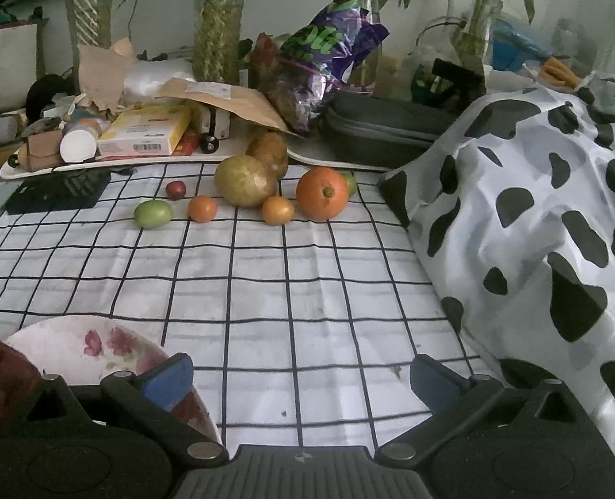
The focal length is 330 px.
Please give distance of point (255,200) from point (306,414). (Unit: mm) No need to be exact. 199 mm.
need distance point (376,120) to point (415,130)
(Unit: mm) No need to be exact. 48 mm.
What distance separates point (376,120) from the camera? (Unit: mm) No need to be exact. 357 mm.
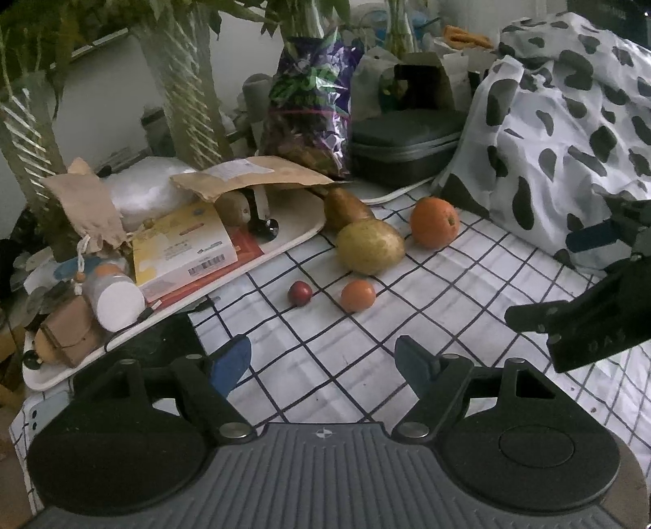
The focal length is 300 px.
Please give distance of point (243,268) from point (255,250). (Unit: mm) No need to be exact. 39 mm.
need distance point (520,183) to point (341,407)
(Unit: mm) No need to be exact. 310 mm.
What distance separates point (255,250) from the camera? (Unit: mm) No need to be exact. 318 mm.
